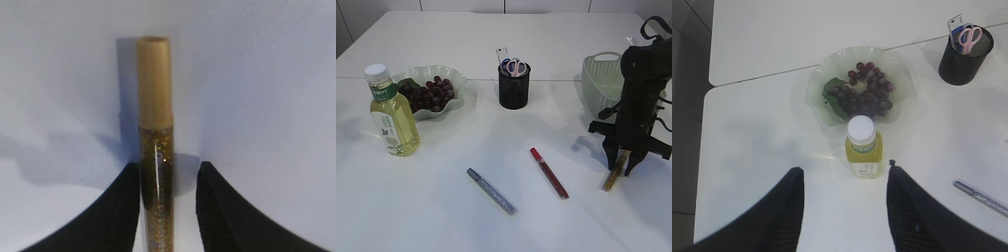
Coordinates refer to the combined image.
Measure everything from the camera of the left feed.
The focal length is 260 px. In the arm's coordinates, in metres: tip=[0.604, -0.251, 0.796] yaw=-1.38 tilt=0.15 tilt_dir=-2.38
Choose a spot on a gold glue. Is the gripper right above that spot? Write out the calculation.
Gold glue: pixel (154, 131)
Spot straight below the gripper: (166, 170)
Error right in the picture ≈ -0.005 m
Error up in the picture ≈ 0.026 m
Picture right, in the arm's axes = (cos(yaw), sin(yaw)) = (cos(-1.38), sin(-1.38)) = (0.190, -0.982)
Picture up, in the arm's axes = (-sin(yaw), cos(yaw)) = (0.982, 0.190)
Move = error right × picture right + error up × picture up = -0.005 × (0.190, -0.982) + 0.026 × (0.982, 0.190) = (0.025, 0.010) m
Target = tip + move = (0.604, -0.251) + (0.025, 0.010) = (0.629, -0.241) m
Distance to move = √(0.025² + 0.010²) = 0.027 m
Lined up (within 0.02 m)? 0.027 ≥ 0.02, so no
